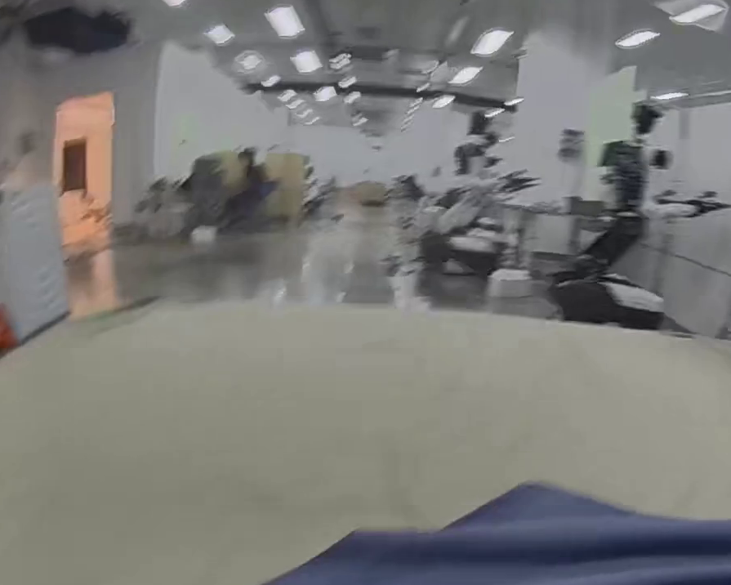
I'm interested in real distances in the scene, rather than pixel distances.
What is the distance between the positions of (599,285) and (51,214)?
329.1cm

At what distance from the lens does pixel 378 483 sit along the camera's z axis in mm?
436

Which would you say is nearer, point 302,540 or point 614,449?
point 302,540

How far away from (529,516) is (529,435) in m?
0.177

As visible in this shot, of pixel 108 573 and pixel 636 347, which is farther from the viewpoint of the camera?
pixel 636 347

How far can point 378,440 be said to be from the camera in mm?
523

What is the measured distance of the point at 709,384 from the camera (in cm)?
76.4

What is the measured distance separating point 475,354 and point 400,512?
511 millimetres

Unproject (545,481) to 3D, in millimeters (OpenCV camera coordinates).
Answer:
(189, 197, 435)

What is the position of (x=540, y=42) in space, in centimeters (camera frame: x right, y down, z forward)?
(222.8, -363.9, 572.4)

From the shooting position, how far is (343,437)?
1.732 ft

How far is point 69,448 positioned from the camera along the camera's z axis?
1.579 feet

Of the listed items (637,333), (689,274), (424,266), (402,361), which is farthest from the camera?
(424,266)

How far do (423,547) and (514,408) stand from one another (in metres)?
0.337

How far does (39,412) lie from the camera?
0.576 metres

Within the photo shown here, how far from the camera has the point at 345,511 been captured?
388 mm

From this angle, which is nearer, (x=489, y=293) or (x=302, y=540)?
(x=302, y=540)

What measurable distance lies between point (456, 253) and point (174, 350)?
3.597 m

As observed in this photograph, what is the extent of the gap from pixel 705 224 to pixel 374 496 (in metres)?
3.511

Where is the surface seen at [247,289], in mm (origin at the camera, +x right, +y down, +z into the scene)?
(-980, -48, 3825)

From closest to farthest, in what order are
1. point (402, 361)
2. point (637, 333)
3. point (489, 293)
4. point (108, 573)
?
1. point (108, 573)
2. point (402, 361)
3. point (637, 333)
4. point (489, 293)

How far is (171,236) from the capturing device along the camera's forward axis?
660.3 centimetres

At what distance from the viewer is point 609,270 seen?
8.809 ft
